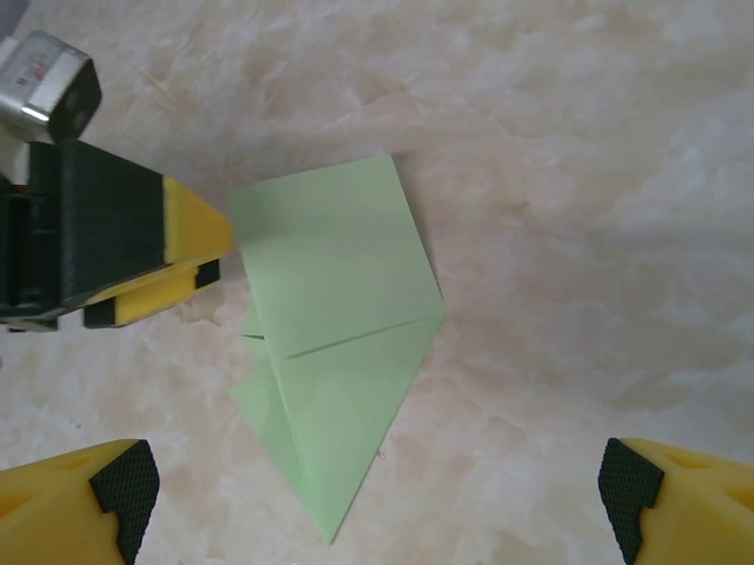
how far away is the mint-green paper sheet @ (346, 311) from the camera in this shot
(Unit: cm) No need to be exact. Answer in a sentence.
In camera coordinates, the mint-green paper sheet @ (346, 311) has a depth of 25 centimeters.
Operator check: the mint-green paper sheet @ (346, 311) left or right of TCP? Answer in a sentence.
Relative to the gripper, the mint-green paper sheet @ (346, 311) is on the left.
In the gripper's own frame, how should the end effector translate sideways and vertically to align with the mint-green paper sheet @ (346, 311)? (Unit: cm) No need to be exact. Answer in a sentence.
The sideways and vertical offset from the gripper's axis to the mint-green paper sheet @ (346, 311) is 2 centimeters to the left and 5 centimeters down.
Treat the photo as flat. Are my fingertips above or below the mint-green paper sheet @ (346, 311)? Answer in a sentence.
In the photo, the fingertips are below the mint-green paper sheet @ (346, 311).
